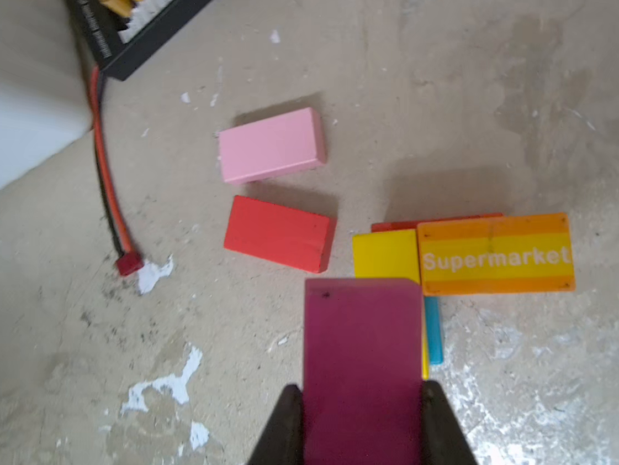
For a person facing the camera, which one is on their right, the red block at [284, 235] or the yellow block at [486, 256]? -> The red block.
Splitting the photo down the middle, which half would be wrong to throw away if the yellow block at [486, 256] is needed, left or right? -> Right.
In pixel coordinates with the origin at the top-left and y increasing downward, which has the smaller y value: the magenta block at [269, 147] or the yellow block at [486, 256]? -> The magenta block.
